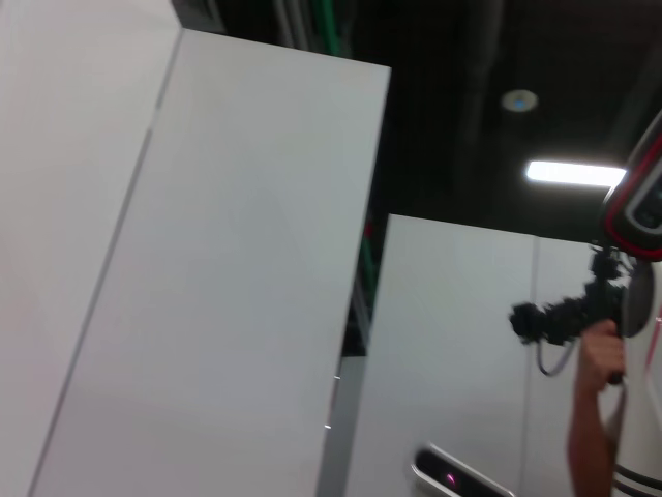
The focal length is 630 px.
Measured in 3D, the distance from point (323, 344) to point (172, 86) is 53 centimetres.
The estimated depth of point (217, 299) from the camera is 100 centimetres.
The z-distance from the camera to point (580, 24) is 347 centimetres.
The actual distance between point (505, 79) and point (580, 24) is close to 65 centimetres.
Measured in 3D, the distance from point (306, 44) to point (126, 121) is 212 centimetres.
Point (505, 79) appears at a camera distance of 405 centimetres.
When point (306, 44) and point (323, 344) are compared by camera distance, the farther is point (306, 44).
